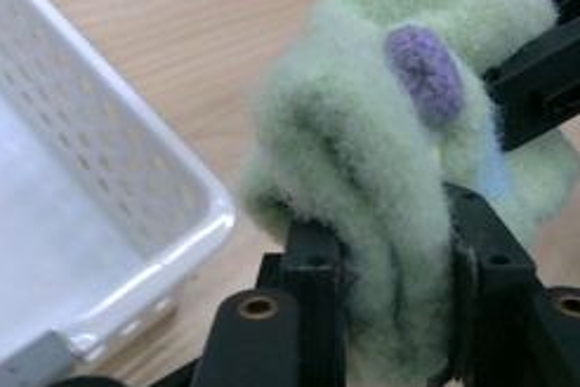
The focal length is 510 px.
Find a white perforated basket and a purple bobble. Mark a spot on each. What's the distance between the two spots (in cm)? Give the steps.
White perforated basket: pixel (36, 208), depth ≈ 23.1 cm
Purple bobble: pixel (418, 55), depth ≈ 8.5 cm
Offset across the image ≈ 15.5 cm
Depth offset = 23.1 − 8.5 = 14.6 cm
Straight-line distance = √(offset across the image² + depth offset²) = √(15.5² + 14.6²) = 21.3 cm
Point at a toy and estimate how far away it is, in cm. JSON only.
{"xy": [380, 130], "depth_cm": 7.4}
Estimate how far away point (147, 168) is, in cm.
19.0
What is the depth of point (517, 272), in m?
0.067
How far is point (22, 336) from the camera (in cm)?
20.0
